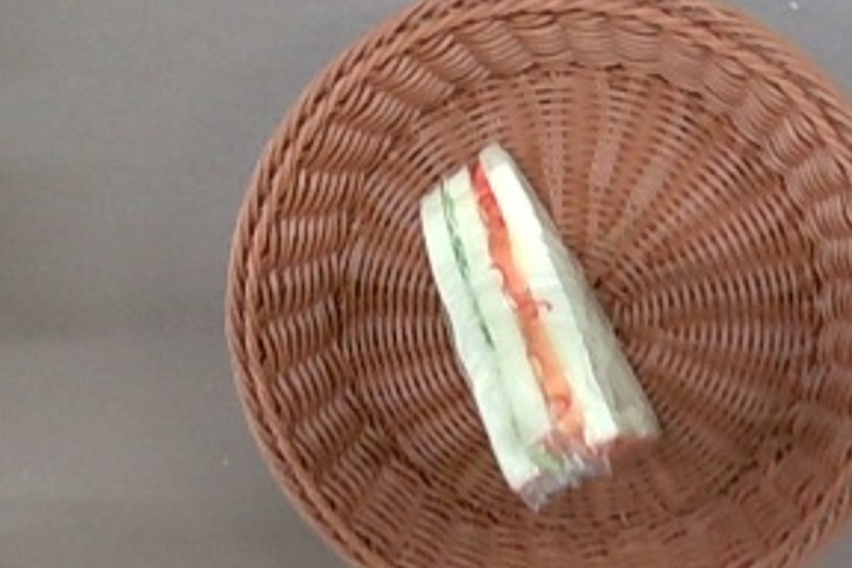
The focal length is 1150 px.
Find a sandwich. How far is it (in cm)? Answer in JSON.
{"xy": [528, 332], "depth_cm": 44.1}
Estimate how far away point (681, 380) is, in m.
0.528
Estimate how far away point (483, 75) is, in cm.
49.2
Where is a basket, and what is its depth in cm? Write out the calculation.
Location: (794, 465)
Edges: (303, 92), (842, 522)
Apparent size = √((842 - 303)² + (522 - 92)²) = 690 px
Real size ≈ 28.9 cm
Depth = focal length · real size / apparent size = 1150 · 28.9 / 690 = 48.2 cm
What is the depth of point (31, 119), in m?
0.525
